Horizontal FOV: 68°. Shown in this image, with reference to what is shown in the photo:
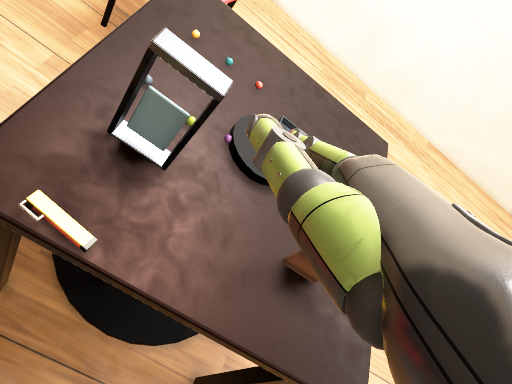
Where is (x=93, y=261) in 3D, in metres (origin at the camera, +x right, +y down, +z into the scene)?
(-0.275, 0.118, 0.638)

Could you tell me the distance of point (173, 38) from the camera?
0.604 m

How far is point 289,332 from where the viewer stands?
79.7cm

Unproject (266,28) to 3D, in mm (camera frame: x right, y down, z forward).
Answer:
(76, -1187, 2733)

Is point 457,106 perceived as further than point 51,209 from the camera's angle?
Yes

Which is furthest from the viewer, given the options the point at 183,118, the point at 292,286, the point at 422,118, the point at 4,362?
the point at 422,118

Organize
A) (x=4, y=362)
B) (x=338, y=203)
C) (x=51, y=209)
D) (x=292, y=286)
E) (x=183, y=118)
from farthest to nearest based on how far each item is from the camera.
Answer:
(x=4, y=362)
(x=292, y=286)
(x=183, y=118)
(x=51, y=209)
(x=338, y=203)

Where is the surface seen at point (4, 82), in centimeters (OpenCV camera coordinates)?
(-97.6, -42.5, 146.0)

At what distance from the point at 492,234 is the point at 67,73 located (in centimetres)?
84.9

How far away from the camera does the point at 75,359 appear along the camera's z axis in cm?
119.4

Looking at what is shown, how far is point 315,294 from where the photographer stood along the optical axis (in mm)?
884

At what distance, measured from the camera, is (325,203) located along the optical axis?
0.113 meters

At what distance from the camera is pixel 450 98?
312.0cm

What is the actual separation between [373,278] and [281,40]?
2.919 metres

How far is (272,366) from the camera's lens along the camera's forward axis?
0.742 metres

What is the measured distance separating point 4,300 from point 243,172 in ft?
2.850

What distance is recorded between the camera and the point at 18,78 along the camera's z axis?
1.499 metres

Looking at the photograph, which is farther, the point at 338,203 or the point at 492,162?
the point at 492,162

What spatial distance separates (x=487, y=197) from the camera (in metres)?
3.670

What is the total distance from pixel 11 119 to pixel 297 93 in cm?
81.4

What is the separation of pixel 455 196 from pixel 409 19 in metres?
1.528

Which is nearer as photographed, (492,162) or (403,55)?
(403,55)

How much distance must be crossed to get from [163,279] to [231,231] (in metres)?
0.193
